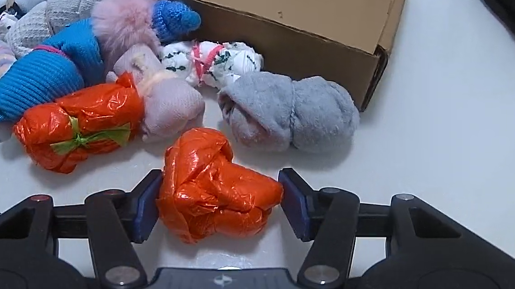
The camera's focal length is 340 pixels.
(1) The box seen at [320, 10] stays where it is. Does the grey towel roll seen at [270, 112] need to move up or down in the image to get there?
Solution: up
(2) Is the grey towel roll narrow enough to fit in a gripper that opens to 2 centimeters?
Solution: no
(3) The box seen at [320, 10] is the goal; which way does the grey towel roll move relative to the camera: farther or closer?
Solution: farther
